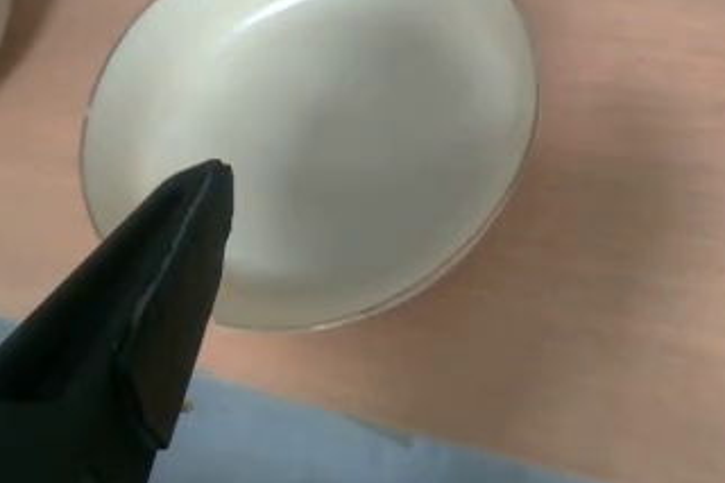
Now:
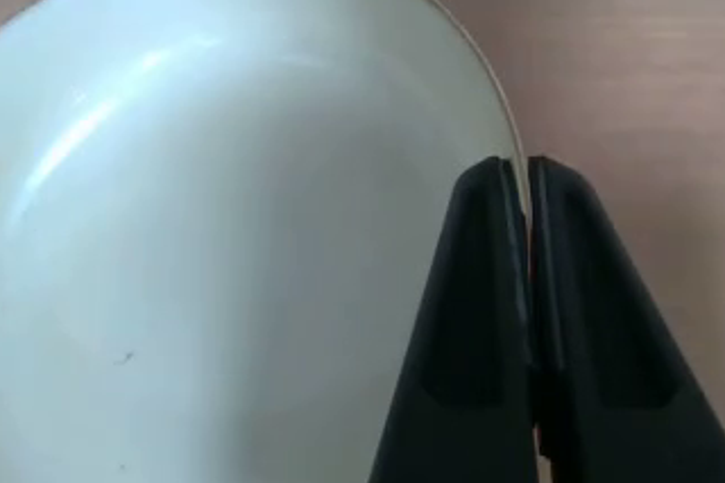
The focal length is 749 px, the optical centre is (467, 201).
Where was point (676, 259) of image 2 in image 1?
[619, 177]
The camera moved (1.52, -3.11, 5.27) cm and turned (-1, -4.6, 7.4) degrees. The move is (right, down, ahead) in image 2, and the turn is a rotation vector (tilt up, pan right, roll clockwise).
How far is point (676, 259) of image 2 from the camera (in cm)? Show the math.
Same point in image 1: (619, 177)
Lens distortion: small
Without the rotation = (619, 177) rotated by (1, 4.6, -7.4) degrees = (677, 140)
Disparity in y = 140 - 259 = -119 px
Pixels from centre = 140 - 201 = -61 px
Depth = (focal length * move down - pixels from centre * move ahead) / disparity = (749 * (-3.11) - (-61) * 5.27) / (-119) = (-2329.39 - (-321.47)) / (-119) = -2007.92 / (-119) = 16.9 cm
